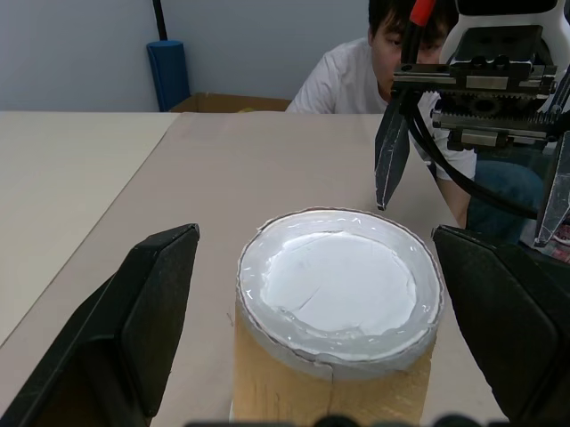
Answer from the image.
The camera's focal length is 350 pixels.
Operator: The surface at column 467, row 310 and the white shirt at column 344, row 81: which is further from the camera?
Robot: The white shirt at column 344, row 81.
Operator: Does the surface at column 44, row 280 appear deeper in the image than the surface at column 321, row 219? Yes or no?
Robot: Yes.
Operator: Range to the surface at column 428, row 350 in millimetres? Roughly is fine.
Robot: 80 mm.
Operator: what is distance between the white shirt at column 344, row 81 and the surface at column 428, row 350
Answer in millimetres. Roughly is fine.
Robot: 872 mm.
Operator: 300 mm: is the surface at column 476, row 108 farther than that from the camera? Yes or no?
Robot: No.
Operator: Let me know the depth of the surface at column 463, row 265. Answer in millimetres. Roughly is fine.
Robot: 86 mm.
